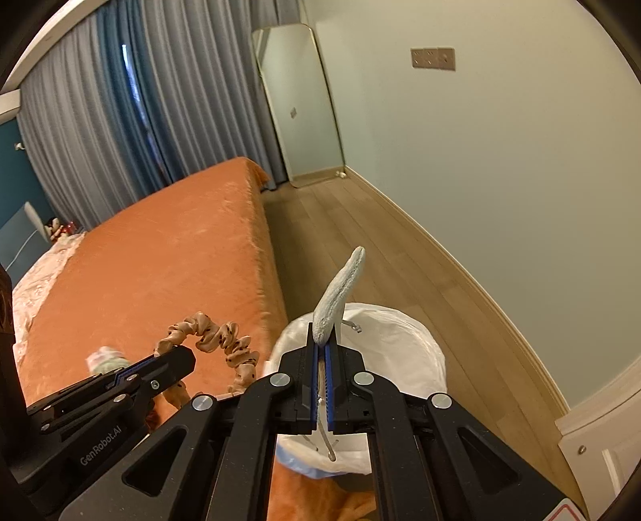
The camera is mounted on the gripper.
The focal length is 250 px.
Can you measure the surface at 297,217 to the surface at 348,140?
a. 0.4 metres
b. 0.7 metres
b
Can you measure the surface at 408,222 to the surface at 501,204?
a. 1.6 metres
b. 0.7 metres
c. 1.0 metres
b
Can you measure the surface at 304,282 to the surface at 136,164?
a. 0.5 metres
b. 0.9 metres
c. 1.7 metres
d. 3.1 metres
c
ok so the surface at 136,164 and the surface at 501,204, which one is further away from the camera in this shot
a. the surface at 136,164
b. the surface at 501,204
a
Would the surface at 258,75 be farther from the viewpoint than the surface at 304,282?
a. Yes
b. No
a
